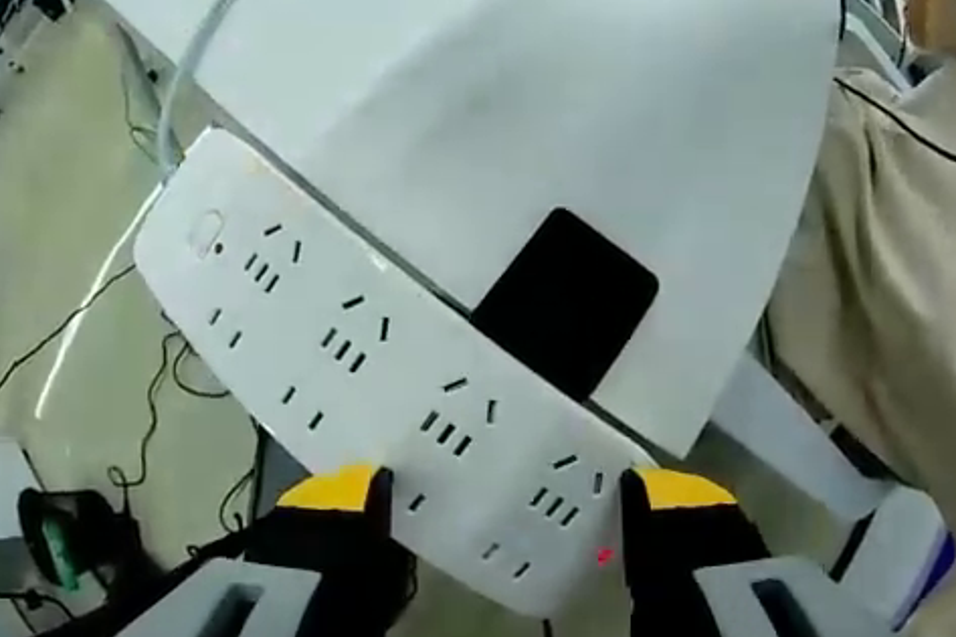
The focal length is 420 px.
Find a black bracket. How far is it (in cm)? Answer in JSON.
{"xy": [566, 294], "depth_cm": 14.9}
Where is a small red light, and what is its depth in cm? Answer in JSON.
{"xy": [601, 555], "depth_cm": 11.5}
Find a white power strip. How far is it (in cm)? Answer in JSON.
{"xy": [358, 346], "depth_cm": 12.8}
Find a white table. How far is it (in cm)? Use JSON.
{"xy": [593, 33], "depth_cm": 18.5}
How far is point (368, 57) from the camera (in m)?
0.173
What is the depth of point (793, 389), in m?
0.274
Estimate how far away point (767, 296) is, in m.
0.156
